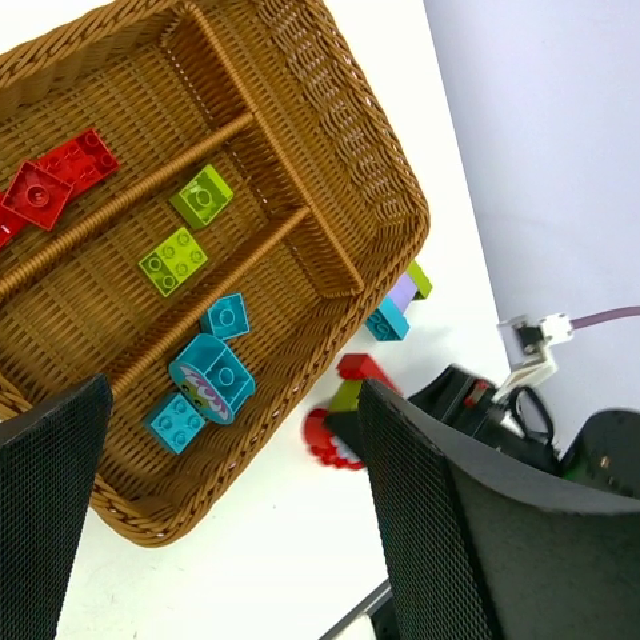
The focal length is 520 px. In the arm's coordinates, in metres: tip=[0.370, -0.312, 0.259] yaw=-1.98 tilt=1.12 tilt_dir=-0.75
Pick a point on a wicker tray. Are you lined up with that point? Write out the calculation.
Wicker tray: pixel (206, 63)
Going straight down, the gripper lands at: (41, 388)
Error right in the image ≈ 0.089 m
Error up in the image ≈ 0.241 m
Image right, in the arm's axes = (cos(yaw), sin(yaw)) = (cos(-1.98), sin(-1.98)) = (-0.398, -0.917)
Image up, in the arm's axes = (-sin(yaw), cos(yaw)) = (0.917, -0.398)
Move = error right × image right + error up × image up = 0.089 × (-0.398, -0.917) + 0.241 × (0.917, -0.398) = (0.186, -0.178) m
Goal = tip + move = (0.370, -0.312) + (0.186, -0.178) = (0.556, -0.490) m
Length of the move = √(0.186² + (-0.178)²) = 0.257 m
Lined up (within 0.02 m)? 0.257 ≥ 0.02, so no
